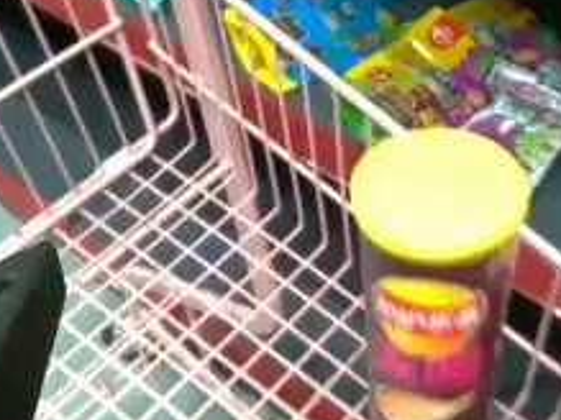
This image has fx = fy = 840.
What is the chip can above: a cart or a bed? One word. Cart
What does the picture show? A dark canister with a bright lid is held over an empty wire shopping cart, with colorful snack or candy bags on a shelf behind it.
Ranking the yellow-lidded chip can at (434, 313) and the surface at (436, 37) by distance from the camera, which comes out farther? The surface at (436, 37)
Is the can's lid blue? No, the can's lid is yellow.
